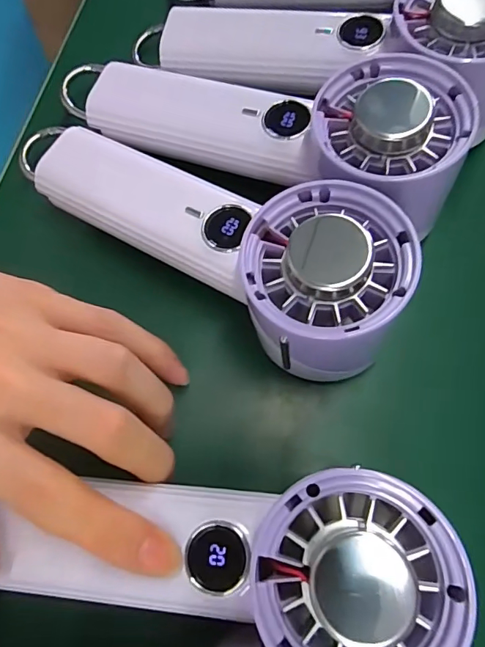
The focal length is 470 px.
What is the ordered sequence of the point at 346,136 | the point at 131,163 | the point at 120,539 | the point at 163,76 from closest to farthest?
the point at 120,539 → the point at 346,136 → the point at 131,163 → the point at 163,76

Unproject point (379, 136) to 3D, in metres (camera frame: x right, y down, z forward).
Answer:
(0.053, -0.072, 0.179)

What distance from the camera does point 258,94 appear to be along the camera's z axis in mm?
220

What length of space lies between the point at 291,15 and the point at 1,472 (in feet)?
0.812

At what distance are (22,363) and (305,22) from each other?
21.1 cm

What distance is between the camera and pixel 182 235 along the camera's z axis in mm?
194

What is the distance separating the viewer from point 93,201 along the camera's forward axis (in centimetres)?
20.9

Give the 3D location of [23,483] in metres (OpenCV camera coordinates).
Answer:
(-0.069, 0.051, 0.147)

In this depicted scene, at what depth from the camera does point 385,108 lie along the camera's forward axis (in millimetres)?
181

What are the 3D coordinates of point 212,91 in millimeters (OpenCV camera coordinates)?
(-15, -112, 226)

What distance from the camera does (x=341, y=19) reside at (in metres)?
0.230

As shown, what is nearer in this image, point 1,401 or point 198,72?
point 1,401

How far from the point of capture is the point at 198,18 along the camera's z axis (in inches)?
9.77

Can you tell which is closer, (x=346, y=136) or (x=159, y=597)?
(x=159, y=597)

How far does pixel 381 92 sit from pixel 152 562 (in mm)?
194

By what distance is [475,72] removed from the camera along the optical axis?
0.194 metres

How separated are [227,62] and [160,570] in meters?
0.226

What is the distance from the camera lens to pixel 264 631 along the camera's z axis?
13.5cm

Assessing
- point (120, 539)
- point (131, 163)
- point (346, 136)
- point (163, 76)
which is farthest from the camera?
point (163, 76)

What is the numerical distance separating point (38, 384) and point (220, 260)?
0.270 feet

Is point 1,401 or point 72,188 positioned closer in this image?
point 1,401

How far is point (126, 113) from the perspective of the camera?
22.7 centimetres
